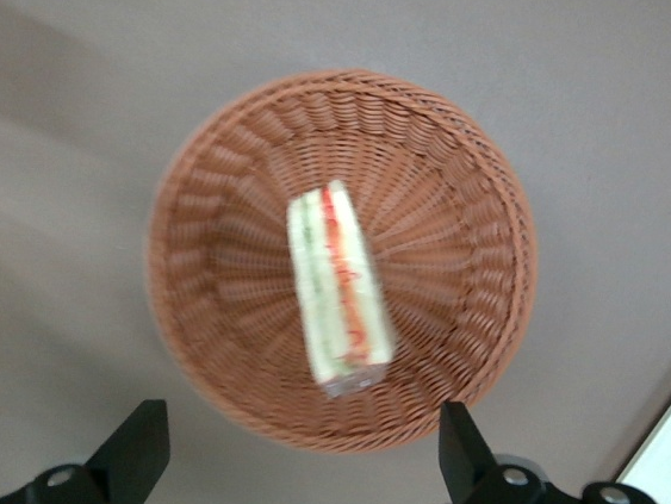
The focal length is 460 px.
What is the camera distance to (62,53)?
1.271ft

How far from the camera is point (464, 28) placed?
14.34 inches

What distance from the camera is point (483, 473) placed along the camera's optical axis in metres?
0.109

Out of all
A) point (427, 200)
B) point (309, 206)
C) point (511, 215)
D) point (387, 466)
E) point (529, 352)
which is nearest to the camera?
point (511, 215)

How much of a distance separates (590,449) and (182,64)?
0.493 meters

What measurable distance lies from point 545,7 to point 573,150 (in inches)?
4.44

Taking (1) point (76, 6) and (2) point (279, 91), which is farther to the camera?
(1) point (76, 6)

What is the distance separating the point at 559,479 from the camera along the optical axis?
0.422 metres

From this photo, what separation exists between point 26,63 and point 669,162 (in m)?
0.536

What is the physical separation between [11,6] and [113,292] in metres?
0.248

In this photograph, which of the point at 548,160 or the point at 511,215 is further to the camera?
the point at 548,160

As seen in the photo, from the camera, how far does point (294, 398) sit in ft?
1.299

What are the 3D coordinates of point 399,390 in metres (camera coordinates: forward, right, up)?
(0.388, 0.054, -0.117)

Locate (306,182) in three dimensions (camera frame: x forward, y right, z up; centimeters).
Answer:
(37.9, -2.3, 5.6)

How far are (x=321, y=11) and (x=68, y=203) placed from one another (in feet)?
0.890

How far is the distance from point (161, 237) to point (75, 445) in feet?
0.822

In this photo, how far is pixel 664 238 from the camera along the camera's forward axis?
380 mm

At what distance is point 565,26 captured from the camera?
35.9 cm

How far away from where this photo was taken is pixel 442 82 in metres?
0.372

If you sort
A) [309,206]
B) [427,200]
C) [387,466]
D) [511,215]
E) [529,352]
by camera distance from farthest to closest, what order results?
[387,466], [529,352], [427,200], [309,206], [511,215]

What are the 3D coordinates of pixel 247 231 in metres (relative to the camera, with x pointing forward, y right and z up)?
(0.391, -0.074, 0.017)

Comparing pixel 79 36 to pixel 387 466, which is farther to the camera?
pixel 387 466

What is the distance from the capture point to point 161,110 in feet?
1.279
